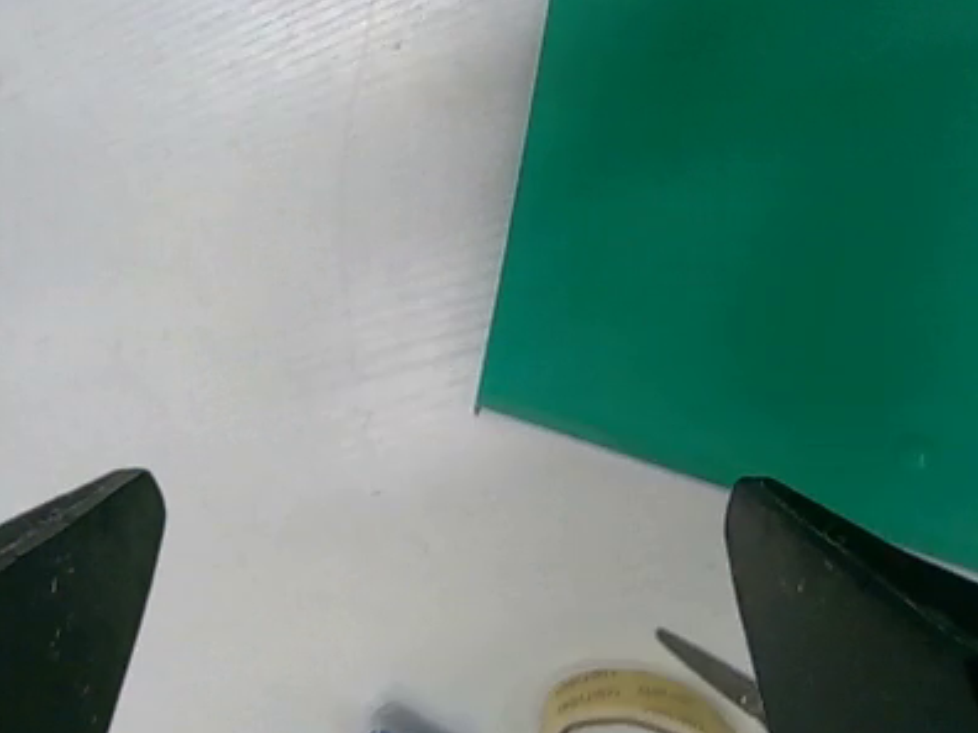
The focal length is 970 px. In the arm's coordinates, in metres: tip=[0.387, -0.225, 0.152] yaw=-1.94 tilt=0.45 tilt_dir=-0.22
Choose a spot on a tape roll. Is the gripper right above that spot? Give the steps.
Tape roll: at (640, 699)
Spot straight below the gripper: (497, 237)
Offset right in the image ≈ 0.050 m
Offset up in the image ≈ -0.157 m
Image right, in the arm's axes = (cos(yaw), sin(yaw)) = (cos(-1.94), sin(-1.94)) = (-0.361, -0.933)
Image up, in the arm's axes = (-sin(yaw), cos(yaw)) = (0.933, -0.361)
Move = offset right × image right + offset up × image up = 0.050 × (-0.361, -0.933) + (-0.157) × (0.933, -0.361) = (-0.165, 0.010) m
Target = tip + move = (0.387, -0.225) + (-0.165, 0.010) = (0.222, -0.215) m
Distance to move = √((-0.165)² + 0.010²) = 0.165 m
Lined up (within 0.02 m)? 0.165 ≥ 0.02, so no
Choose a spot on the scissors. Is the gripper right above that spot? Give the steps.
Scissors: at (722, 675)
Spot straight below the gripper: (497, 237)
Offset right in the image ≈ 0.078 m
Offset up in the image ≈ -0.152 m
Image right, in the arm's axes = (cos(yaw), sin(yaw)) = (cos(-1.94), sin(-1.94)) = (-0.361, -0.933)
Image up, in the arm's axes = (-sin(yaw), cos(yaw)) = (0.933, -0.361)
Move = offset right × image right + offset up × image up = 0.078 × (-0.361, -0.933) + (-0.152) × (0.933, -0.361) = (-0.170, -0.018) m
Target = tip + move = (0.387, -0.225) + (-0.170, -0.018) = (0.217, -0.243) m
Distance to move = √((-0.170)² + (-0.018)²) = 0.171 m
Lined up (within 0.02 m)? 0.171 ≥ 0.02, so no
